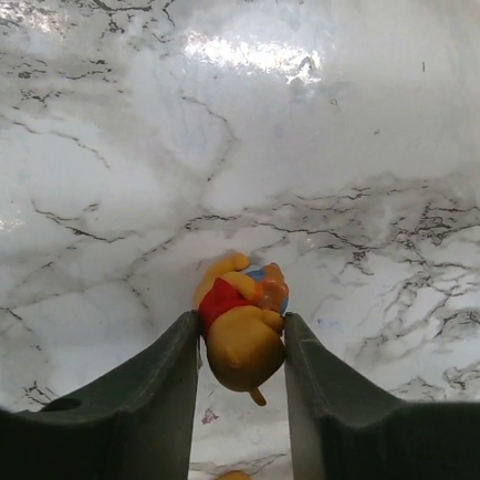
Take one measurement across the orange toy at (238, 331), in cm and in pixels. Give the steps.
Physical size ~ 2.5 cm
Edge pixels: (205, 341), (282, 320)
Apparent size = sqrt((282 - 205)**2 + (341 - 320)**2) = 80 px
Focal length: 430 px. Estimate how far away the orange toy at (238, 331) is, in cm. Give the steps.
Depth = focal length * physical size / apparent size = 430 * 2.5 / 80 = 13.4 cm
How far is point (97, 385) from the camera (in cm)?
8.8
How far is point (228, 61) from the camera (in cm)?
13.9
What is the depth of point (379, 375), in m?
0.209
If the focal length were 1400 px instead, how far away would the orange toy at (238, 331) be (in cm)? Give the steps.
Depth = focal length * physical size / apparent size = 1400 * 2.5 / 80 = 43.8 cm
